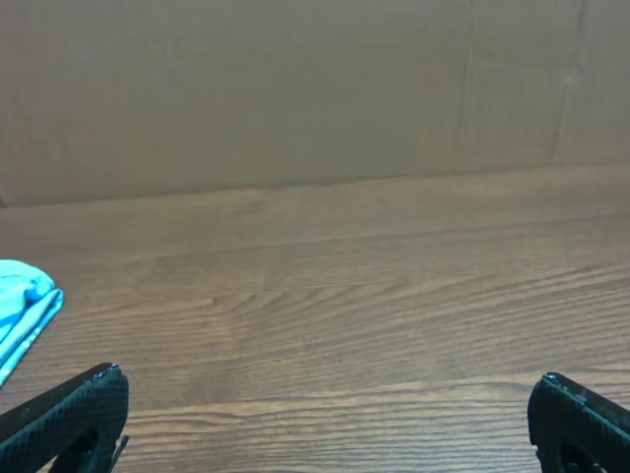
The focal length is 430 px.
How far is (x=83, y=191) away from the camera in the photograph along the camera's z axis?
2.043ft

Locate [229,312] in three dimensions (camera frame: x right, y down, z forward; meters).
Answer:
(-0.076, 0.067, 0.383)

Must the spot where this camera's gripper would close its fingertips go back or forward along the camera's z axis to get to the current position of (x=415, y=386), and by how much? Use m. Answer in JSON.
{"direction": "forward", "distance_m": 0.201}

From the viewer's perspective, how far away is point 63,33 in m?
0.518

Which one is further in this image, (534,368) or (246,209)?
(246,209)

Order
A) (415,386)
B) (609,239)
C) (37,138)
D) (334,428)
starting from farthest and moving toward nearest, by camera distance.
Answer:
(37,138), (609,239), (415,386), (334,428)

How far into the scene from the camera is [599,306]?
350 mm

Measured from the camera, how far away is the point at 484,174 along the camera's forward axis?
610 millimetres

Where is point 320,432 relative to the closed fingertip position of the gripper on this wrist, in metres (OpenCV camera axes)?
(0.001, 0.091, 0.176)

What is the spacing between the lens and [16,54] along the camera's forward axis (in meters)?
0.530

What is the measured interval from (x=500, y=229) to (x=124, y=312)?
1.306ft

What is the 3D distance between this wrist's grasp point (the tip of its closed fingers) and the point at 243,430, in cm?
21.0

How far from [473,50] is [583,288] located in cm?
33.2

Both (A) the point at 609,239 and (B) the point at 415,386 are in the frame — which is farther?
(A) the point at 609,239

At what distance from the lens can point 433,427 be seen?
0.877 feet

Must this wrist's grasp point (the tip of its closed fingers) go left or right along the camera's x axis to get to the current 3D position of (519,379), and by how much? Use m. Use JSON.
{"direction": "right", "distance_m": 0.141}

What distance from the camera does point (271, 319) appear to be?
1.212 ft

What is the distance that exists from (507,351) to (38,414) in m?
0.317

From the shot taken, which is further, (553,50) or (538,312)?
(553,50)

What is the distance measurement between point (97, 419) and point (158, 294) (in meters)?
0.344

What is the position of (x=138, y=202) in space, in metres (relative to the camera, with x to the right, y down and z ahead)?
(-0.246, -0.047, 0.604)

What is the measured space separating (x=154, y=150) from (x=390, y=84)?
33.2 cm

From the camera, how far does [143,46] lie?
20.72 inches

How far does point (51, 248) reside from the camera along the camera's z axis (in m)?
0.506

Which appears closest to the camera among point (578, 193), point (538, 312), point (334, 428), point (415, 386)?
point (334, 428)

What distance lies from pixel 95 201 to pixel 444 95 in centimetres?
51.7

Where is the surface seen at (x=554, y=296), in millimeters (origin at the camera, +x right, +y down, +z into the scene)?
(212, 53, 366)
